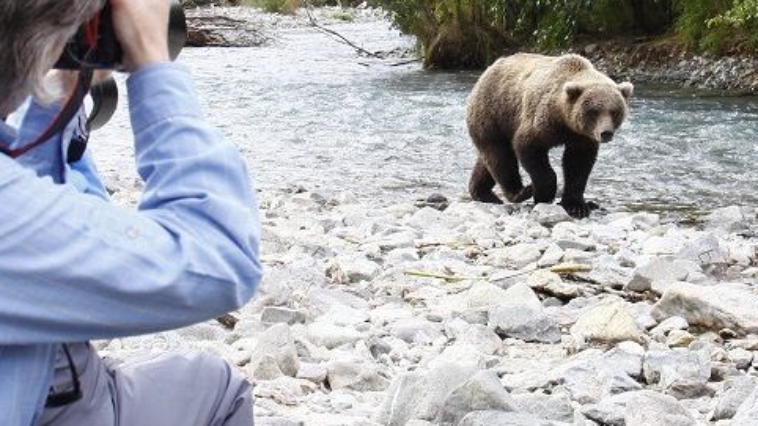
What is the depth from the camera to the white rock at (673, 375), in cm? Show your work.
Edges: (642, 372), (712, 372)
True size across the line of sight ≈ 24.2 cm
Size in the image = 712 − 642 = 70 px
Focal length ≈ 1290 px
Depth = focal length × true size ÷ size in the image = 1290 × 24.2 ÷ 70 = 446.0 cm
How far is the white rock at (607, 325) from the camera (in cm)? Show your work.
Edges: (571, 327), (640, 319)
True size across the line of sight ≈ 27.8 cm
Size in the image = √((640 − 571)² + (327 − 319)²) = 69 px
Depth = focal length × true size ÷ size in the image = 1290 × 27.8 ÷ 69 = 519.7 cm
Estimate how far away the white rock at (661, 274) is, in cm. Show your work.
Edges: (625, 287), (691, 261)
True size across the line of sight ≈ 34.1 cm
Size in the image = √((691 − 625)² + (287 − 261)²) = 71 px
Depth = focal length × true size ÷ size in the image = 1290 × 34.1 ÷ 71 = 619.6 cm
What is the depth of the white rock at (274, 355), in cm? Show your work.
Edges: (274, 324), (274, 379)
True size across the line of sight ≈ 18.7 cm
Size in the image = 379 − 324 = 55 px
Depth = focal length × true size ÷ size in the image = 1290 × 18.7 ÷ 55 = 438.6 cm
